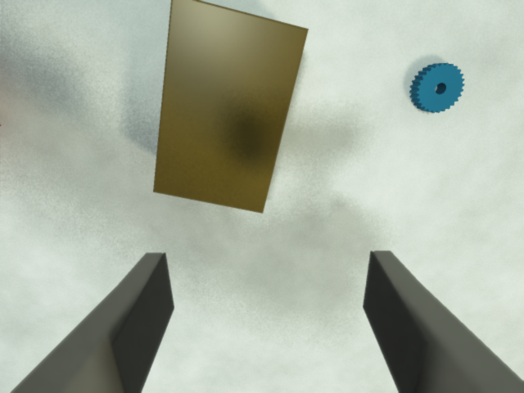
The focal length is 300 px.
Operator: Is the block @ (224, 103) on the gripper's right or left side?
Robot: That's left.
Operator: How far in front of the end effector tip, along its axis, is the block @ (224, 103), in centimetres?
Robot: 5.8 centimetres from the fingertips.
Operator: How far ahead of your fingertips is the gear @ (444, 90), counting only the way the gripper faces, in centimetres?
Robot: Around 9.6 centimetres forward.
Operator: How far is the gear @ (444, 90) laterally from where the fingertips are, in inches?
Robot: Looks like 3.9 inches to the right.
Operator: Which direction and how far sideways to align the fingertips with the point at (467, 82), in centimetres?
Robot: Looks like 11.6 centimetres to the right.
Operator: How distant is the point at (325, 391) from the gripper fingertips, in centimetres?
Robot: Close to 23.4 centimetres.
